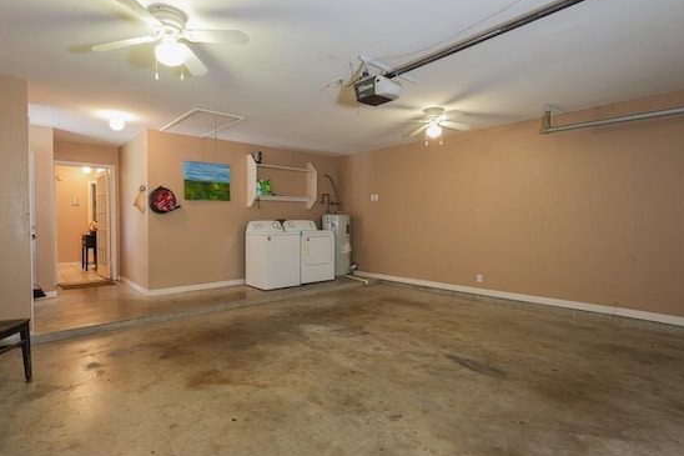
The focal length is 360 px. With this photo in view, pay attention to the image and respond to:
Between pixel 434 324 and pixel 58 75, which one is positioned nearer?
pixel 58 75

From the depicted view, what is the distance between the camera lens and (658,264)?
13.2ft

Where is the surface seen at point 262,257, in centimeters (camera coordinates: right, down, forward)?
(-124, 47, 551)

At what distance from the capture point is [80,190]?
7.91 metres

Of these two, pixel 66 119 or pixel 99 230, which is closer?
pixel 66 119

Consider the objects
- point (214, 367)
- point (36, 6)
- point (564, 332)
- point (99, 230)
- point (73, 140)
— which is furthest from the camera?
point (99, 230)

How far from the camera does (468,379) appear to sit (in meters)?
2.76

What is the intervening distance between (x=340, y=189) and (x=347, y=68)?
4.37m

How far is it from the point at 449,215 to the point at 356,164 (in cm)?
230

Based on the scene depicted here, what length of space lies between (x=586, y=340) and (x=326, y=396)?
281 centimetres

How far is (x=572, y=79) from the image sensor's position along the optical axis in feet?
11.5

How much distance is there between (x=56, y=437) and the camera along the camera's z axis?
1.92 metres

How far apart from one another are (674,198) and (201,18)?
487cm

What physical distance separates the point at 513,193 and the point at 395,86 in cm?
292

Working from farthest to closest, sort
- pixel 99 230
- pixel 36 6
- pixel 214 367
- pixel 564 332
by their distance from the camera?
1. pixel 99 230
2. pixel 564 332
3. pixel 214 367
4. pixel 36 6

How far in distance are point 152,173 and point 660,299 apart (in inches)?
258

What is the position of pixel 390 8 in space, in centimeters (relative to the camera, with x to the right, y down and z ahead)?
(30, -140, 227)

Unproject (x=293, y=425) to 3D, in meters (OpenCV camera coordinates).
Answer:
(-0.29, 1.17, 2.11)

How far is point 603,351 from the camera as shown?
3.35 meters

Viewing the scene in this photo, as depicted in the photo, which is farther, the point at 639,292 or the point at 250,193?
the point at 250,193

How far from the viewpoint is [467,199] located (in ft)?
18.1

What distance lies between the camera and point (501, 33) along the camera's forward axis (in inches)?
98.5

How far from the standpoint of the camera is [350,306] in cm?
495
